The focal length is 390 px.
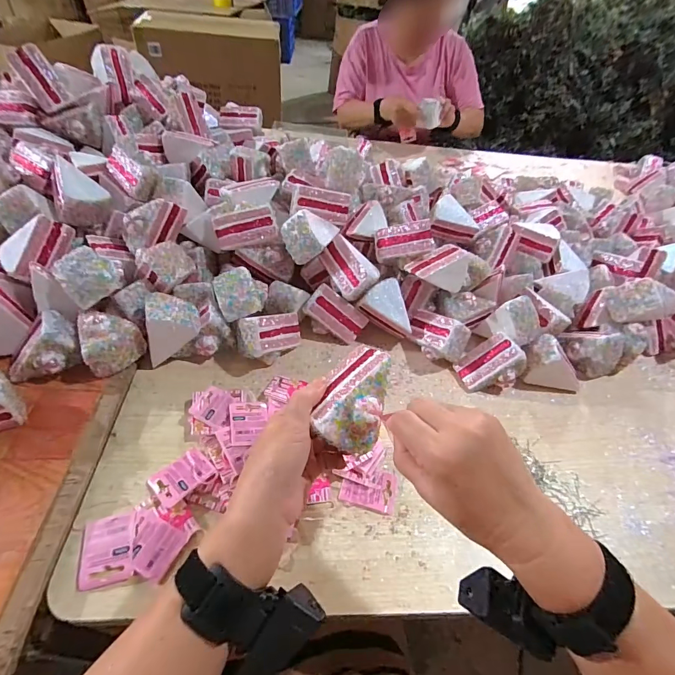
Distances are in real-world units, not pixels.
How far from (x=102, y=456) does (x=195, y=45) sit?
1794mm

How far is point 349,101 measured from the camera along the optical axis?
119.7cm

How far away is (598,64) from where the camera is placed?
2048mm

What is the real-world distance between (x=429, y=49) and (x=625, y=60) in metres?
1.690

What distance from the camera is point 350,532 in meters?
0.406

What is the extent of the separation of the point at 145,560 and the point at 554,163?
1370 mm

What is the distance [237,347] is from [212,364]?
0.041 meters

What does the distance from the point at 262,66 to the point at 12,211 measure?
4.957 ft

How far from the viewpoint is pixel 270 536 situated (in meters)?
0.281

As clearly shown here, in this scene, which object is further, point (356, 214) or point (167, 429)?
point (356, 214)

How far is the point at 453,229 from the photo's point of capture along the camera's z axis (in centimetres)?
67.8

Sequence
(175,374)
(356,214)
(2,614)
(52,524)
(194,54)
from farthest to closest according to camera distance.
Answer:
(194,54) > (356,214) > (175,374) > (52,524) > (2,614)

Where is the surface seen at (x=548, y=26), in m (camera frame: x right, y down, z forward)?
(1.147, -1.693, 2.101)

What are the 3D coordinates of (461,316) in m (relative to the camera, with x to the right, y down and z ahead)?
(0.188, -0.032, 0.585)

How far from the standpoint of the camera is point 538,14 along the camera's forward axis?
6.860 ft

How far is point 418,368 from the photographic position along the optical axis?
572 mm

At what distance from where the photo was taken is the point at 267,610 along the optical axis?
26.7cm

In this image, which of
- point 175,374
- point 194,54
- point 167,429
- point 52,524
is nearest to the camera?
point 52,524

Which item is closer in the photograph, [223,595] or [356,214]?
[223,595]

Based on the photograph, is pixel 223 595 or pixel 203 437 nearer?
pixel 223 595

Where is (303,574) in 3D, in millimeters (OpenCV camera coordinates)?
(-33, 230, 374)

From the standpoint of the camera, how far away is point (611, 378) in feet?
1.938

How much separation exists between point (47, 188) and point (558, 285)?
81.4 cm
